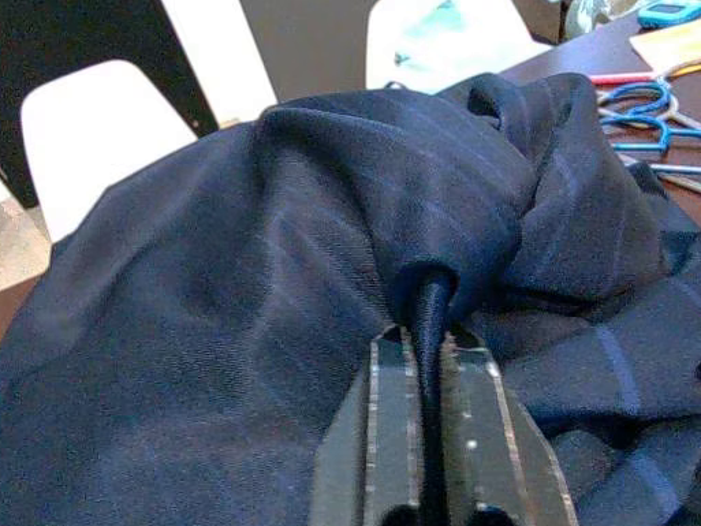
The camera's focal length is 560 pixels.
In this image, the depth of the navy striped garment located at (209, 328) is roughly 11.7 cm.
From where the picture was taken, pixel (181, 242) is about 14.2 cm away.
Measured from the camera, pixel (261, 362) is 10.6 cm away.
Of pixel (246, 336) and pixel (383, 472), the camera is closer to pixel (383, 472).
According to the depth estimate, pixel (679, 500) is 9.4 cm from the camera.
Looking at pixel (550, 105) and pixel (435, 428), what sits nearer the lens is pixel (435, 428).
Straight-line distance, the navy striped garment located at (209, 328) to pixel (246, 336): 1.2 cm.
